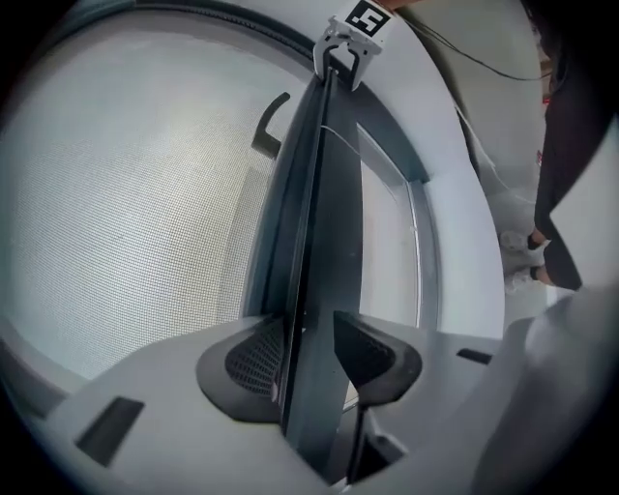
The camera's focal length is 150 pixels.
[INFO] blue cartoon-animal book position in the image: Not in this picture.
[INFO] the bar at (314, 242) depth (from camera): 13.4 centimetres.
